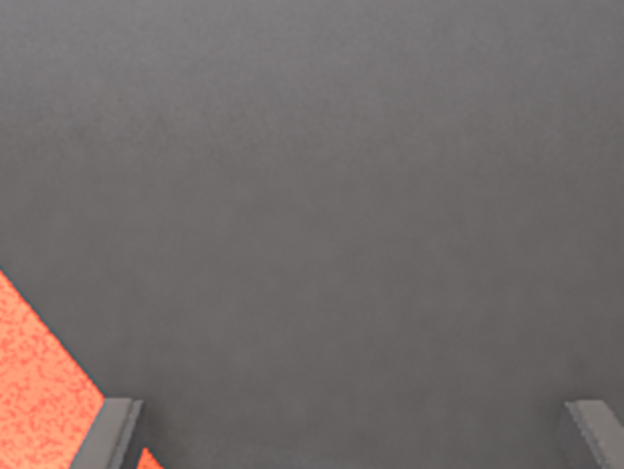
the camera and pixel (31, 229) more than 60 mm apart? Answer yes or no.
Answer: yes
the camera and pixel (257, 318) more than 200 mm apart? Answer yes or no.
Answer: no
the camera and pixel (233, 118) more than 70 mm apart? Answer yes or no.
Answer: yes
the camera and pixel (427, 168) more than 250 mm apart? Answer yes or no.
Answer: no
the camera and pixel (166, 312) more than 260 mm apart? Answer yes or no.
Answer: no
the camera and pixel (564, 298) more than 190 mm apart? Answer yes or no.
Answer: no
